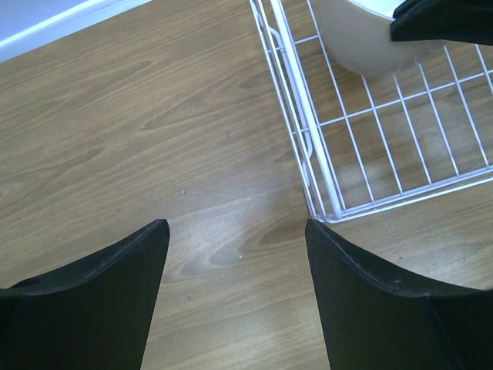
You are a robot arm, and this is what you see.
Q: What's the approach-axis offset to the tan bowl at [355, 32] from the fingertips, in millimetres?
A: Approximately 138 mm.
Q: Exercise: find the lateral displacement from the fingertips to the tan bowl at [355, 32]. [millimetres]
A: Right 82 mm.
